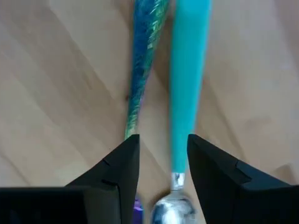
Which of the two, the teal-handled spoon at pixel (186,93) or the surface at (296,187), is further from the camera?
teal-handled spoon at pixel (186,93)

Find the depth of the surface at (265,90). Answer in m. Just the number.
0.135

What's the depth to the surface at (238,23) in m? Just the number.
0.121

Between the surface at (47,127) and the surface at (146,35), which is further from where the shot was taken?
surface at (47,127)

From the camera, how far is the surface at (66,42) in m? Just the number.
0.121

